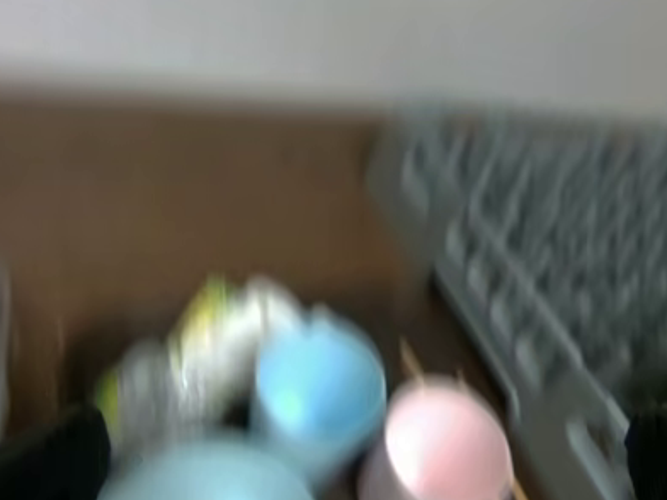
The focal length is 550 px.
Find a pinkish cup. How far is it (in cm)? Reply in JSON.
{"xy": [434, 483], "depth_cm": 31.6}
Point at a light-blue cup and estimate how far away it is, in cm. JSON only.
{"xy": [322, 393], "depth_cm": 35.3}
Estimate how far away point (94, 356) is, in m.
0.367
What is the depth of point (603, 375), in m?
0.494
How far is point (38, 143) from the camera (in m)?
0.500
